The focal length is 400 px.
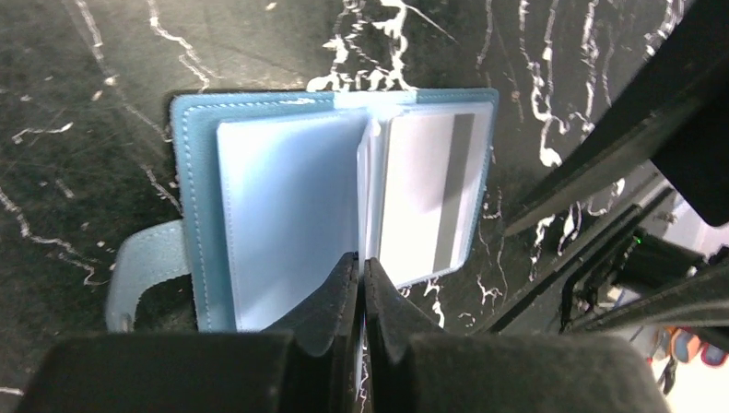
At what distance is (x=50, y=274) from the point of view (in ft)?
0.397

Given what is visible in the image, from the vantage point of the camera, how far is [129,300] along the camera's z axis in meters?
0.138

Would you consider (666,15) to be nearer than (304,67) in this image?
No

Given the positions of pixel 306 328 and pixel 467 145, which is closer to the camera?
pixel 306 328

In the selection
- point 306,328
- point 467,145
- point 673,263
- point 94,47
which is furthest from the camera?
point 673,263

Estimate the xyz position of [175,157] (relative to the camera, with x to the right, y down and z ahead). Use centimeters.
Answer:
(-6.2, -1.6, 13.0)

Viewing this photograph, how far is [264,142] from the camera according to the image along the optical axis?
141mm

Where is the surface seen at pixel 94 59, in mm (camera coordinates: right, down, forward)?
(-74, -40, 110)

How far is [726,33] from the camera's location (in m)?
0.114

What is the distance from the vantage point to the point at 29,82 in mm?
103

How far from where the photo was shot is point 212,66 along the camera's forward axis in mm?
128

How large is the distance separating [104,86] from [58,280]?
0.062 meters

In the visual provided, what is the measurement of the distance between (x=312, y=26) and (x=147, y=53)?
0.181 feet

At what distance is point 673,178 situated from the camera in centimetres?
17.0

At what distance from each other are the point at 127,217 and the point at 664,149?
0.211 meters

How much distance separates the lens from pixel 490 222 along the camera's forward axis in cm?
25.4

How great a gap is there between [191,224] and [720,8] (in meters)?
0.177

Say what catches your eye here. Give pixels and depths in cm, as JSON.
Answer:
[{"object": "table", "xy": [94, 45], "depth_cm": 10.9}, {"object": "credit card", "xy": [417, 193], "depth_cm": 19.1}, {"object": "card holder", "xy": [191, 202], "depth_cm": 13.6}]
